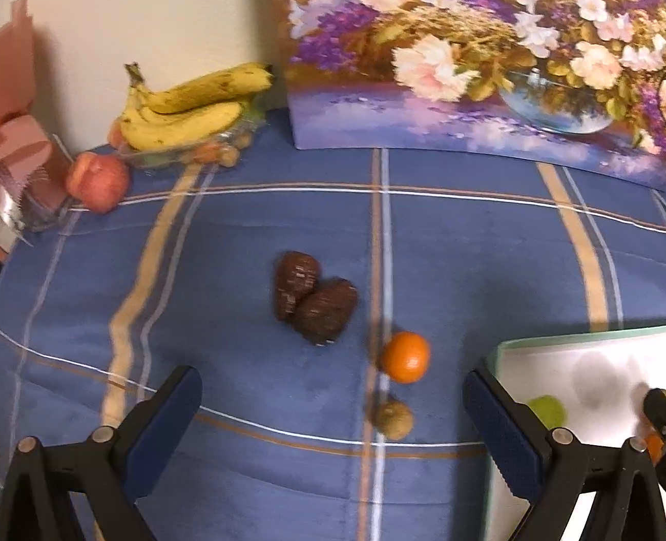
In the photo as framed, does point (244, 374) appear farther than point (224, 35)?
No

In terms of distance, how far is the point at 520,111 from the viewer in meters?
0.27

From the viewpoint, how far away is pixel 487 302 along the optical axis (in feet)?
0.76

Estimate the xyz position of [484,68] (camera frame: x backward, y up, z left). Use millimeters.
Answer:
(-242, 204, -153)

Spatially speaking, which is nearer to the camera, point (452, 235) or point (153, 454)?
point (153, 454)

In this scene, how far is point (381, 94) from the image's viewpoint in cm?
28.4

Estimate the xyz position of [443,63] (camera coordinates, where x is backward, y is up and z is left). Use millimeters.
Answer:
(-248, 205, -110)

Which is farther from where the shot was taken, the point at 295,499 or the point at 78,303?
the point at 78,303

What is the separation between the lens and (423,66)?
0.25m

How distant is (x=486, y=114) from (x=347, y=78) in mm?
153

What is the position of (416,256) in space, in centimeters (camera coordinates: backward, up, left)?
(-25.7, 1.1, -7.0)

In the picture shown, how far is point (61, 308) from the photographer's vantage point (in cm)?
26.8

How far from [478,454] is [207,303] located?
0.815ft

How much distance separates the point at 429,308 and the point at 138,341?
0.25 meters

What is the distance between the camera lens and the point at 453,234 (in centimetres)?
26.5

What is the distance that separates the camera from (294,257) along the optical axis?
23.9 cm

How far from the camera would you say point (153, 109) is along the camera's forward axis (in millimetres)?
315

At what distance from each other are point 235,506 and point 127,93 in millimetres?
537

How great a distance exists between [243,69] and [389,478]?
39.4 centimetres

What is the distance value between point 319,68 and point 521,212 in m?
0.25

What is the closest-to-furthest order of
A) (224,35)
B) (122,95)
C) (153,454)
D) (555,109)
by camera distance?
(153,454)
(555,109)
(224,35)
(122,95)

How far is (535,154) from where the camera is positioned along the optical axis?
11.87 inches

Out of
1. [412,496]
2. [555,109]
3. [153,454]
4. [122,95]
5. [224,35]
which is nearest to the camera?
[153,454]
